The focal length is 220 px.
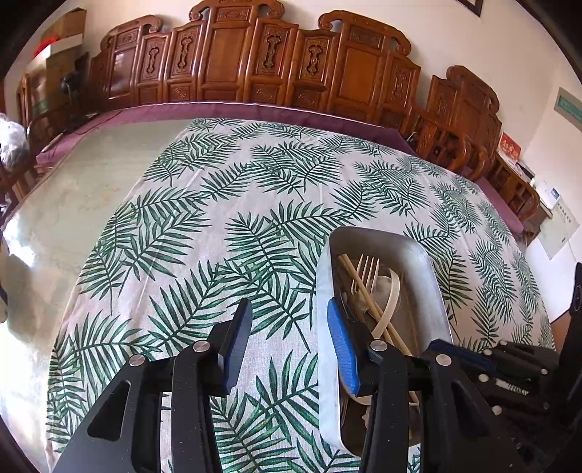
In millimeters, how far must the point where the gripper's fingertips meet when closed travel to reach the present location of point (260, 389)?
93

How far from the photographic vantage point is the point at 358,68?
842mm

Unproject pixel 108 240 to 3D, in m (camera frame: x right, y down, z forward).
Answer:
(-0.237, -0.009, 0.219)

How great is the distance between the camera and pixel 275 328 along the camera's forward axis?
0.199 metres

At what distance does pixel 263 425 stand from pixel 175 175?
0.360 metres

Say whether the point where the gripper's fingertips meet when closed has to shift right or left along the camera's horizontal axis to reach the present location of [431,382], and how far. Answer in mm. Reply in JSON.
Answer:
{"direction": "right", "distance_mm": 51}

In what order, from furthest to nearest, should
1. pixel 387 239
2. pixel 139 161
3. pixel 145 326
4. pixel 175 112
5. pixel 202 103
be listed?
1. pixel 202 103
2. pixel 175 112
3. pixel 139 161
4. pixel 387 239
5. pixel 145 326

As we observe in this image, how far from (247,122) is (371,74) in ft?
2.891

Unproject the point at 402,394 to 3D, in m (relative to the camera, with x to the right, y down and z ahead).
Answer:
(0.034, 0.045, 0.051)

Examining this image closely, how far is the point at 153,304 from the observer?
188mm

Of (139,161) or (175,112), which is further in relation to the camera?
(175,112)

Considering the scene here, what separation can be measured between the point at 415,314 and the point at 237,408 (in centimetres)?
21.0

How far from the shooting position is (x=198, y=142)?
39.6 centimetres

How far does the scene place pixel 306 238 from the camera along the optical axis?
0.275 metres

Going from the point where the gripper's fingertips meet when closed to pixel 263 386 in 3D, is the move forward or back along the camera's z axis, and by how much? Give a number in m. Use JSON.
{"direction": "forward", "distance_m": 0.032}

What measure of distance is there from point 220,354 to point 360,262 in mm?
185

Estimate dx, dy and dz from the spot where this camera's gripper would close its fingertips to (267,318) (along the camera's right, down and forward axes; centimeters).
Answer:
(-2.2, 3.2, 7.3)

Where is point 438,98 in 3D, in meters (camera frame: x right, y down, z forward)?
(0.876, -0.881, 0.882)

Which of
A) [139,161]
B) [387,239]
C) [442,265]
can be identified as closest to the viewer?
[387,239]

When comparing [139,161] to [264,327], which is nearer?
[264,327]

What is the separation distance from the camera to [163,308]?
188 mm

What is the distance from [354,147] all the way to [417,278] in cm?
38.2

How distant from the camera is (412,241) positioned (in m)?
0.225

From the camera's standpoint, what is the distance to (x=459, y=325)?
0.225 m

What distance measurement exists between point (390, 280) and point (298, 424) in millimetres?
171

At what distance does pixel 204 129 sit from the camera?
0.439 metres
